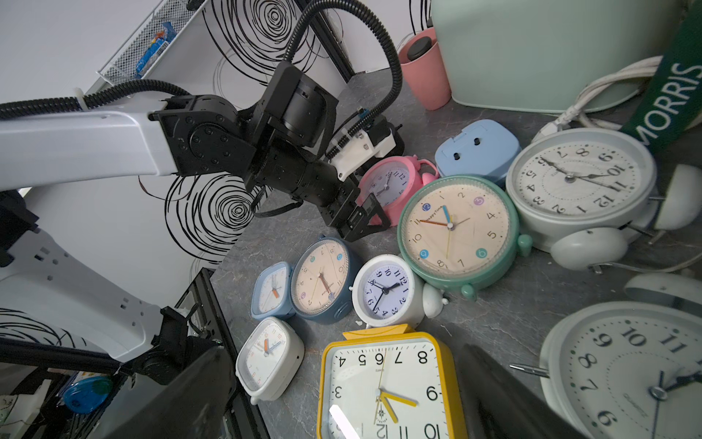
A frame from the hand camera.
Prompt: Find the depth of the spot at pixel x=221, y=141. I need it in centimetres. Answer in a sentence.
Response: From where the picture was taken, the spot at pixel x=221, y=141 is about 23.6 centimetres away.

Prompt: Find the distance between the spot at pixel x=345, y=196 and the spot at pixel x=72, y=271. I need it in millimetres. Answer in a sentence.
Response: As the crow flies, the spot at pixel x=345, y=196 to the spot at pixel x=72, y=271 is 345 millimetres.

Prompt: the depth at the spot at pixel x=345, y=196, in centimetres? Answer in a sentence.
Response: The spot at pixel x=345, y=196 is at a depth of 32.4 centimetres.

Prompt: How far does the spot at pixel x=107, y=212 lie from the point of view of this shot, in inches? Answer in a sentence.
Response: In this image, the depth of the spot at pixel x=107, y=212 is roughly 22.2 inches.

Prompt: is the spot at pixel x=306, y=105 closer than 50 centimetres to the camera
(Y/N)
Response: Y

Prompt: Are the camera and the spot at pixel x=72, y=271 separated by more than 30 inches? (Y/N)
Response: N

